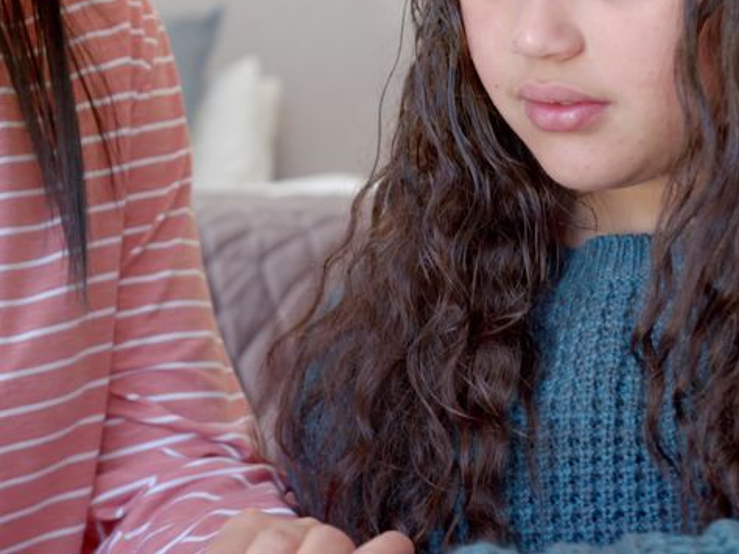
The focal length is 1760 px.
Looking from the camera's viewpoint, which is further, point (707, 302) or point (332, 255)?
point (332, 255)

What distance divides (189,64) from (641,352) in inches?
135

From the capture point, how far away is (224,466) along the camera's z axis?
4.17ft

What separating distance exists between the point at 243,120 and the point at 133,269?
3.06m

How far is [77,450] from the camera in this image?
4.17 feet

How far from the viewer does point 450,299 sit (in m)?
1.20

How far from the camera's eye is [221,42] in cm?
458

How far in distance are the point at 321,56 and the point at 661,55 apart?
354 cm

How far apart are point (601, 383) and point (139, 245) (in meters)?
0.38

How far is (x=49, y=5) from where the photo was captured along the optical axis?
1.22 m

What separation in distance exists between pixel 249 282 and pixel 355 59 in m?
1.95

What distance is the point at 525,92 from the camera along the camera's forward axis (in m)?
1.11

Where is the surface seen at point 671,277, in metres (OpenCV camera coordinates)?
(0.18, 0.00, 1.09)

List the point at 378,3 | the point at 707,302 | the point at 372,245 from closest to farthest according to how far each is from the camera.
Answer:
1. the point at 707,302
2. the point at 372,245
3. the point at 378,3

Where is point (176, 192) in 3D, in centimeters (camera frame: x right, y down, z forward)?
(-15, -7, 135)

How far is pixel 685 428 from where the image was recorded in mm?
1070

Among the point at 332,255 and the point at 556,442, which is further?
the point at 332,255

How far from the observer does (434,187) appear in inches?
49.6

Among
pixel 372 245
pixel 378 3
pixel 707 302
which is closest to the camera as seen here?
pixel 707 302

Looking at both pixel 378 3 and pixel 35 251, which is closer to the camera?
pixel 35 251

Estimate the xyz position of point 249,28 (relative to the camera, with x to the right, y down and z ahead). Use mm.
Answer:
(-310, -642, 4570)

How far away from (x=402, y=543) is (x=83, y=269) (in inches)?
15.5

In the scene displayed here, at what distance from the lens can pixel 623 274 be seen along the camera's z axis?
1.15 m
